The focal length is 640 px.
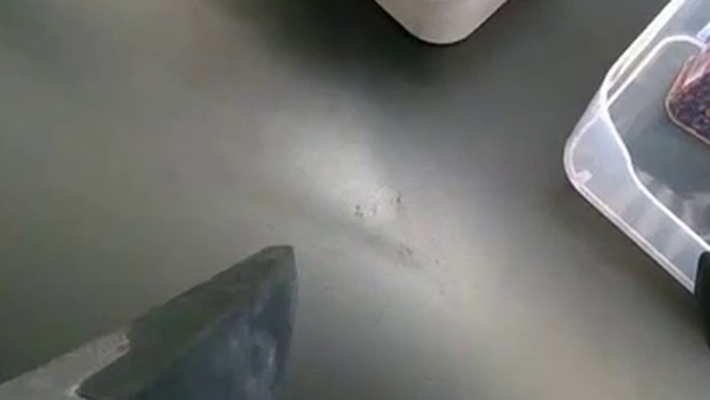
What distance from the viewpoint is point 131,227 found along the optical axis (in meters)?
0.32

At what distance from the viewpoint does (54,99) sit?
33.3 cm

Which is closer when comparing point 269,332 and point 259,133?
point 269,332

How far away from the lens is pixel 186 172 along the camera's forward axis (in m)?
0.32

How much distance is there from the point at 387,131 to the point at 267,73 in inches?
2.73

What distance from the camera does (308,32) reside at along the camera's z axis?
34.4 centimetres

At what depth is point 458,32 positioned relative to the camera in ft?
1.08

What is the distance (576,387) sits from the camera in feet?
0.98

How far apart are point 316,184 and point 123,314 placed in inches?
4.14

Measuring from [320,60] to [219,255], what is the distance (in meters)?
0.11

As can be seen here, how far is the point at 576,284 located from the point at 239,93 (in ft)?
0.65

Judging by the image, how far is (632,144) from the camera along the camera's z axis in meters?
0.33

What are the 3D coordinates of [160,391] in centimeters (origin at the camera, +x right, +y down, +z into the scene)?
(-2.0, 2.0, 7.1)

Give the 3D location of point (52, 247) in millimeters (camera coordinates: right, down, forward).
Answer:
(-137, 21, 315)

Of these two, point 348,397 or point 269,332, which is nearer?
point 269,332

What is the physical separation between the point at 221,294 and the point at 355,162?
0.24 meters

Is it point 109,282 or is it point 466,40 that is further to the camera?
point 466,40

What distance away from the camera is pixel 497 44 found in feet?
1.13

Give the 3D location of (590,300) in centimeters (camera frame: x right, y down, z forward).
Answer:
(11.8, 5.0, 31.0)

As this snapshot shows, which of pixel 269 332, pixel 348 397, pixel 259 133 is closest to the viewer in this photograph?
pixel 269 332

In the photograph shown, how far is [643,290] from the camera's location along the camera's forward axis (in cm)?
31.0

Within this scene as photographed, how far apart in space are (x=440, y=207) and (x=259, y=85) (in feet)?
0.37

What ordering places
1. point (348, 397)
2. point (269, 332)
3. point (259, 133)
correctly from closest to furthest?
point (269, 332) < point (348, 397) < point (259, 133)
